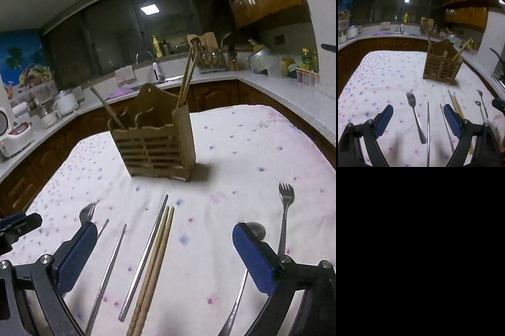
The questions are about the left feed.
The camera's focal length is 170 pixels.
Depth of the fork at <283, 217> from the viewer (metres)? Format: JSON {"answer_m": 0.201}
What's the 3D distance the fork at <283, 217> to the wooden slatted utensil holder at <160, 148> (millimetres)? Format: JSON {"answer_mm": 235}
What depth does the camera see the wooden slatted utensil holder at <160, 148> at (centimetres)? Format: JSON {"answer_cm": 30.4}
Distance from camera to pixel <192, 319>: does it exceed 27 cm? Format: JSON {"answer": false}
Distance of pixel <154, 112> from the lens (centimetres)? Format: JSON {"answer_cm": 32.0}
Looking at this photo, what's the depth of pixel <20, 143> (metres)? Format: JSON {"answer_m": 0.879}
